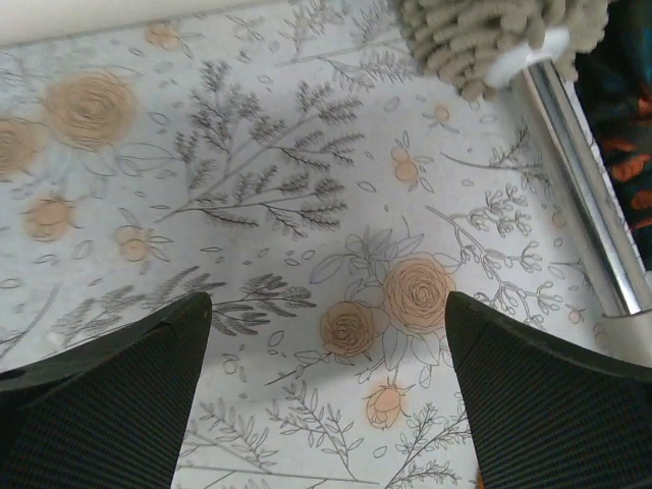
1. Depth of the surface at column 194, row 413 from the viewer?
It's 160 mm away.
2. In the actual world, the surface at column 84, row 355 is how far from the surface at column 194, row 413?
~84 mm
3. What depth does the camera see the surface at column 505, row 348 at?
It's about 98 mm away.
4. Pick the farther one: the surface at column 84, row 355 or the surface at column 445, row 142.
Probably the surface at column 445, row 142.
